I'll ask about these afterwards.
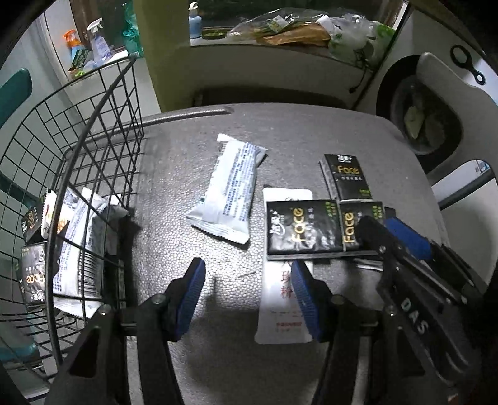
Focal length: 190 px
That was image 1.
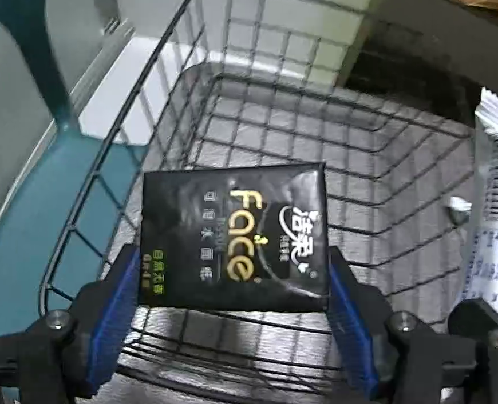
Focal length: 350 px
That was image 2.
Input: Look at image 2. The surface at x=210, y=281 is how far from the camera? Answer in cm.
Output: 11
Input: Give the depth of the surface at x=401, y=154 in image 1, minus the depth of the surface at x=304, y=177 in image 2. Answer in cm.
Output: 14
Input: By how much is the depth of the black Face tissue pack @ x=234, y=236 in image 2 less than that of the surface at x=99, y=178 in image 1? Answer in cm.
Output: 8
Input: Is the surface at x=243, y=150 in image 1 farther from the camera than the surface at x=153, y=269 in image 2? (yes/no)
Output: Yes
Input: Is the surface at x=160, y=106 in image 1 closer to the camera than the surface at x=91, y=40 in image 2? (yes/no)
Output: Yes
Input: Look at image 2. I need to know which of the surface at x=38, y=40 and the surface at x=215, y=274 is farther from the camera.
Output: surface at x=38, y=40
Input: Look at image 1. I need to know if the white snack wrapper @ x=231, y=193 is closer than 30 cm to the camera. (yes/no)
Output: Yes
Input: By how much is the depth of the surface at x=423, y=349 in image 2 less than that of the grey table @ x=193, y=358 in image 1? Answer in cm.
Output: 7
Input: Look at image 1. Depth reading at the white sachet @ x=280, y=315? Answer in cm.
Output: 15
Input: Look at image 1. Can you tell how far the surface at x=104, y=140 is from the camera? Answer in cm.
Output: 23
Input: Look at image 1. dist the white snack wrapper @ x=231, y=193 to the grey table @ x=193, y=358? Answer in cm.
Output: 16
